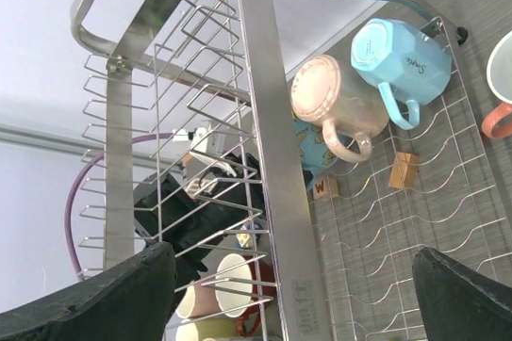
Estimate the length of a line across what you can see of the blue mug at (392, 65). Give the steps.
Physical span ~ 12.6 cm
Edges: (354, 37), (436, 97)
Span in the image = sqrt((436 - 354)**2 + (97 - 37)**2) = 102 px
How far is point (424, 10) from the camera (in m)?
0.484
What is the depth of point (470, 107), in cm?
52.6
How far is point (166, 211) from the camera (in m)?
0.474
